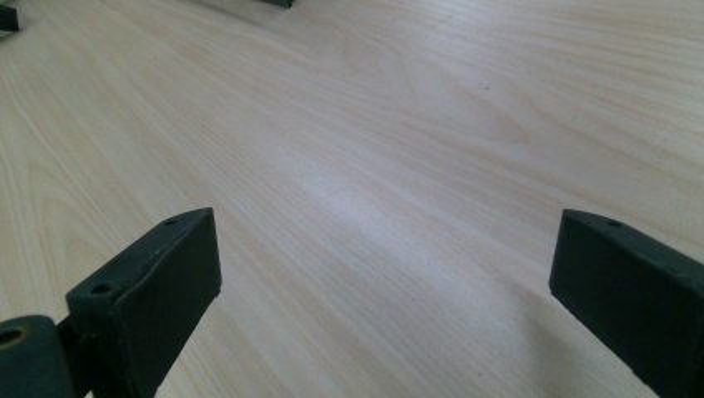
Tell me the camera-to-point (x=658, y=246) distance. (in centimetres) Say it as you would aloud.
seven centimetres
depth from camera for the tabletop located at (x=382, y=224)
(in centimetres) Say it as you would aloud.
fourteen centimetres
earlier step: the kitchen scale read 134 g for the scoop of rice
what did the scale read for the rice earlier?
134 g
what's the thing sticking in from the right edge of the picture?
a gripper finger
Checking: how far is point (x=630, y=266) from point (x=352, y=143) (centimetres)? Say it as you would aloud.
twelve centimetres
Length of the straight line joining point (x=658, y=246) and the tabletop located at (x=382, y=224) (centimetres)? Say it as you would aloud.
nine centimetres
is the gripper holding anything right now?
no, nothing
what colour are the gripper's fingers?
black
